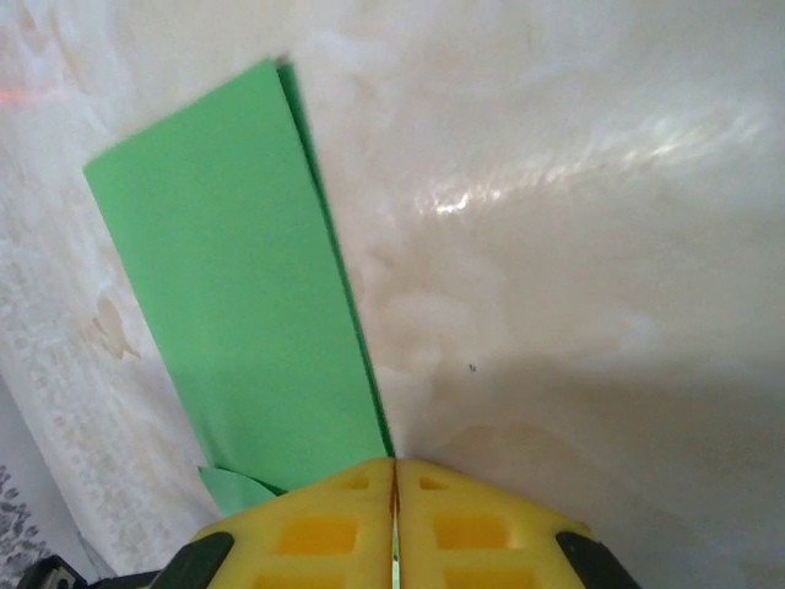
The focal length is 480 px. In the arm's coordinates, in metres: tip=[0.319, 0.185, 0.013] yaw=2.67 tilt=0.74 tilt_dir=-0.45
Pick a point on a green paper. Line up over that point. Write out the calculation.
Green paper: at (211, 205)
Where the gripper would land: (406, 472)
Error right in the picture ≈ -0.056 m
Error up in the picture ≈ 0.044 m
Picture right, in the arm's axes = (cos(yaw), sin(yaw)) = (cos(2.67), sin(2.67)) = (-0.891, 0.454)
Picture up, in the arm's axes = (-sin(yaw), cos(yaw)) = (-0.454, -0.891)
Move = error right × picture right + error up × picture up = -0.056 × (-0.891, 0.454) + 0.044 × (-0.454, -0.891) = (0.030, -0.065) m
New position = tip + move = (0.319, 0.185) + (0.030, -0.065) = (0.349, 0.120) m
Length of the move = √(0.030² + (-0.065)²) = 0.072 m
Lined up before the move (within 0.02 m)? 0.072 ≥ 0.02, so no
